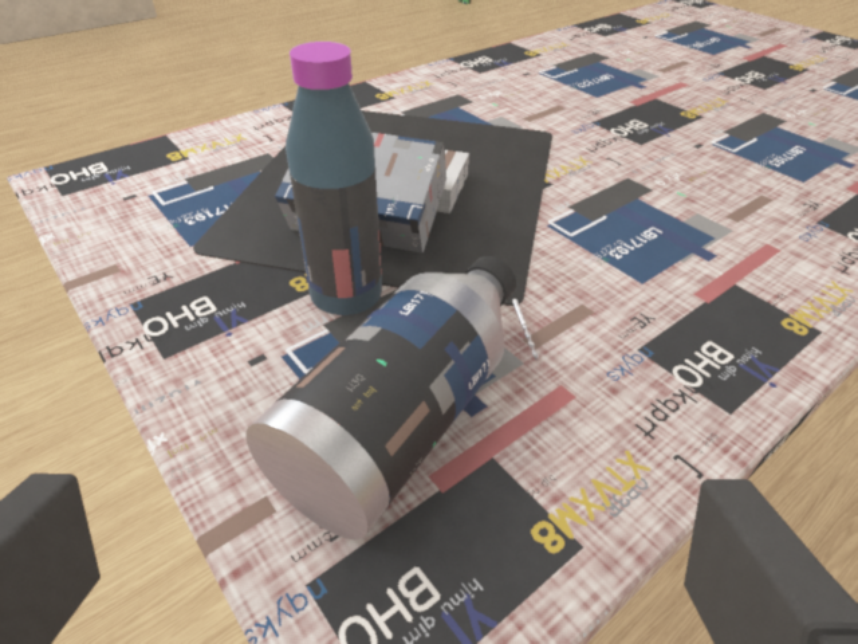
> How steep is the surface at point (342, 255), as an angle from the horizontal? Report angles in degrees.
Around 90 deg
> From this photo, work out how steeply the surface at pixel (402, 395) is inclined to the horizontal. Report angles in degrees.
Around 37 deg
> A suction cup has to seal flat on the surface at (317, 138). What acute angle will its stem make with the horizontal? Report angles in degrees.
Around 20 deg
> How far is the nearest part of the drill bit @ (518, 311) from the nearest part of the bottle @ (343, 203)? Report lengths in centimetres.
Around 8.8 cm
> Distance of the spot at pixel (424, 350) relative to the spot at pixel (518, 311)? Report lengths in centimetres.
Around 12.8 cm
